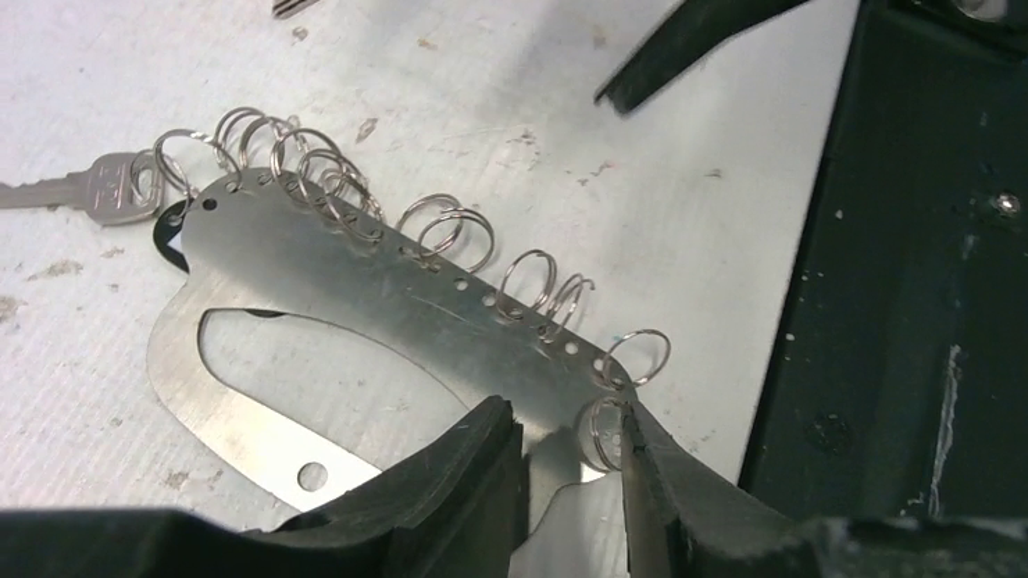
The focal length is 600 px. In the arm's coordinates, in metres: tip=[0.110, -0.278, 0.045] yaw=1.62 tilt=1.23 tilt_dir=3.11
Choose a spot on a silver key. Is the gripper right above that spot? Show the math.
Silver key: pixel (96, 191)
Spot straight below the gripper: (544, 435)
Gap right in the picture ≈ -0.138 m
Gap up in the picture ≈ 0.068 m
Picture right, in the arm's axes = (cos(yaw), sin(yaw)) = (cos(1.62), sin(1.62)) = (-0.049, 0.999)
Picture up, in the arm's axes = (-sin(yaw), cos(yaw)) = (-0.999, -0.049)
Move = gap right × picture right + gap up × picture up = -0.138 × (-0.049, 0.999) + 0.068 × (-0.999, -0.049) = (-0.061, -0.141) m
Target = tip + move = (0.110, -0.278) + (-0.061, -0.141) = (0.049, -0.419) m
Length of the move = √((-0.061)² + (-0.141)²) = 0.154 m
Lined up (within 0.02 m)? 0.154 ≥ 0.02, so no
